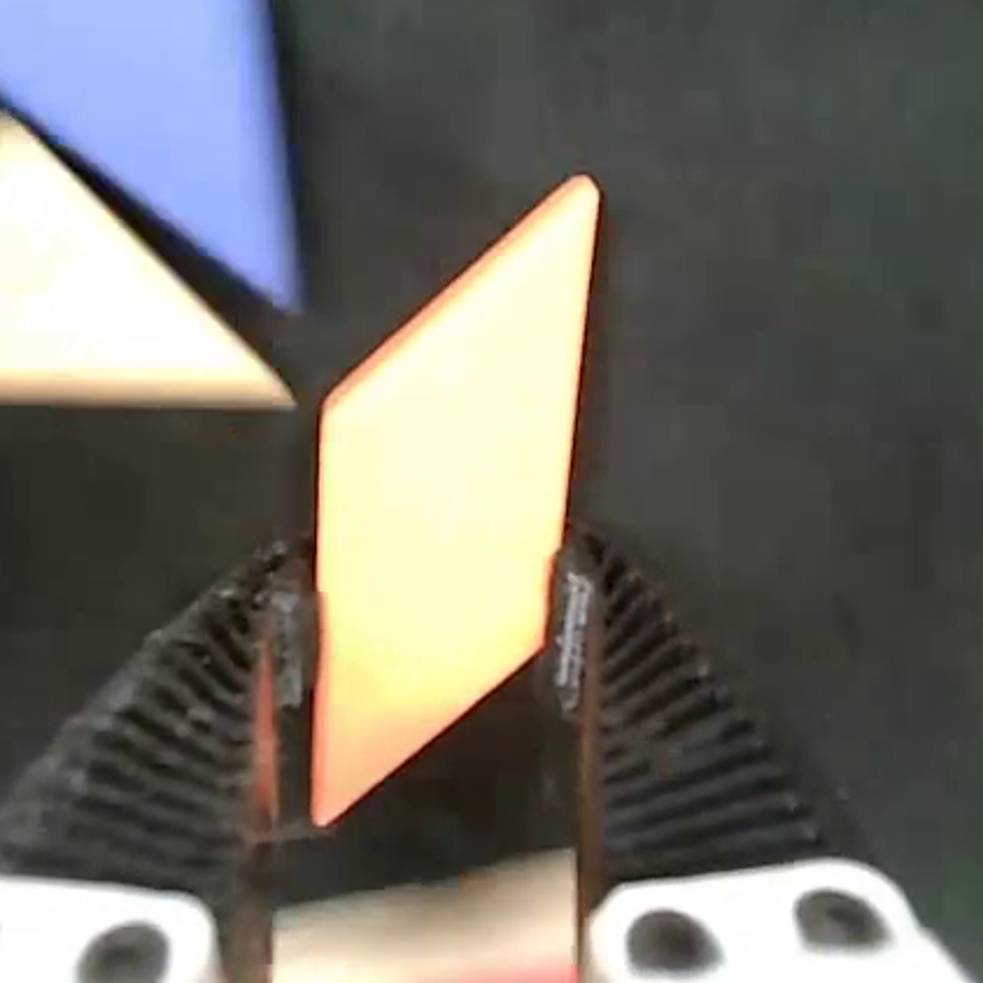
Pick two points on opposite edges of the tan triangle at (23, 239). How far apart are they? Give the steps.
Real span ≈ 2.9 cm
Endpoints: (21, 402), (26, 129)
Span in the image = √((26 - 21)² + (402 - 129)²) = 273 px
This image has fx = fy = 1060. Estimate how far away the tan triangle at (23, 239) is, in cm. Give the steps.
Depth = focal length · real span / span in the image = 1060 · 2.9 / 273 = 11.3 cm
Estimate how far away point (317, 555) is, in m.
0.119
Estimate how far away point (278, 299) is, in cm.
11.3
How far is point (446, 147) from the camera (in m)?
0.110
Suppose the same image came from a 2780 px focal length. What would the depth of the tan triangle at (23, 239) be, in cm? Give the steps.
Depth = focal length · real span / span in the image = 2780 · 2.9 / 273 = 29.5 cm
